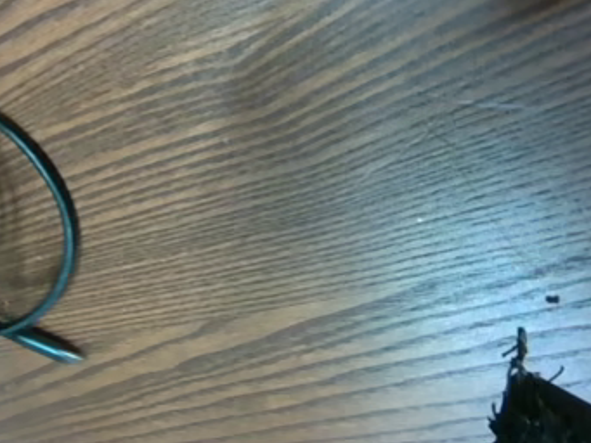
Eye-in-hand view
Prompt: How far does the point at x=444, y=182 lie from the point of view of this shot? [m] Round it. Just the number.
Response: 0.16

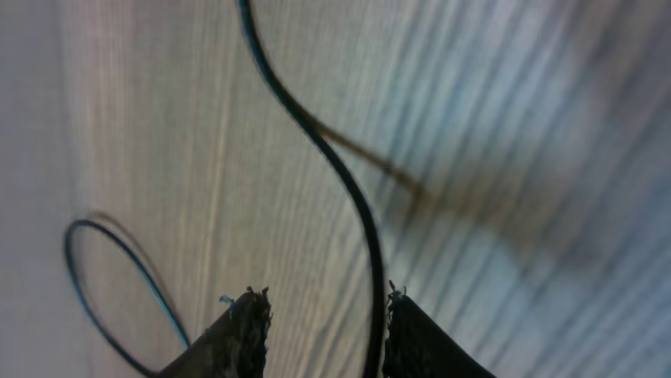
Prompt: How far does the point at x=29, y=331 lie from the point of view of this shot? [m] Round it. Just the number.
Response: 0.32

